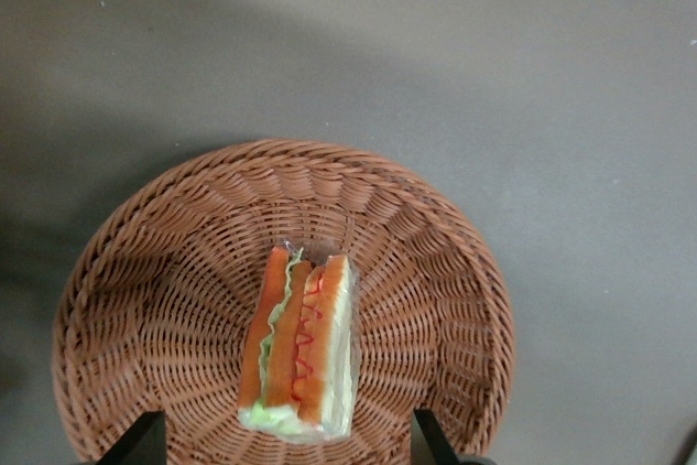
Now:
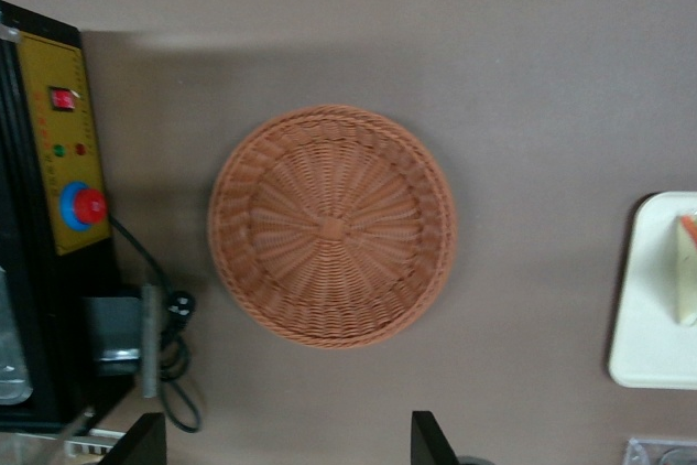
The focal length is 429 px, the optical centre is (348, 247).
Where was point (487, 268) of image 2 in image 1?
[497, 462]
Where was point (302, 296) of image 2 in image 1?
[201, 447]
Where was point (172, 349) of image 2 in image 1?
out of view
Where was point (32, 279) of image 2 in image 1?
out of view
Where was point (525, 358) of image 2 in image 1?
out of view
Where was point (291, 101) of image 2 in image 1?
[297, 121]
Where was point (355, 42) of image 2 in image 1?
[434, 70]
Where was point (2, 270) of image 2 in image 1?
out of view
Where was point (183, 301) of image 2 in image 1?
out of view
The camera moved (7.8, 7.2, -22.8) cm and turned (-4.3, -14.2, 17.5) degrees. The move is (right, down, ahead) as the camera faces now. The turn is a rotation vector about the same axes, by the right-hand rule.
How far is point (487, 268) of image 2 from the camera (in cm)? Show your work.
Same point in image 1: (497, 462)
Lens distortion: small
Without the rotation = (497, 462) rotated by (4.3, 14.2, -17.5) degrees = (685, 374)
Parallax in x = 685 - 487 = 198 px
Pixels from centre = 685 - 348 = 337 px
Depth = (focal length · move right - pixels from centre · move ahead) / parallax = (429 · 7.8 - 337 · (-22.8)) / 198 = (3346.2 - (-7683.6)) / 198 = 11029.8 / 198 = 55.7 cm
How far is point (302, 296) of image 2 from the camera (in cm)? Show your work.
Same point in image 1: (201, 447)
Lens distortion: small
Without the rotation = (201, 447) rotated by (4.3, 14.2, -17.5) degrees = (371, 420)
Parallax in y = 420 - 296 = 124 px
Pixels from centre = 420 - 247 = 173 px
Depth = (focal length · move down - pixels from centre · move ahead) / parallax = (429 · 7.2 - 173 · (-22.8)) / 124 = (3088.8 - (-3944.4)) / 124 = 7033.2 / 124 = 56.7 cm
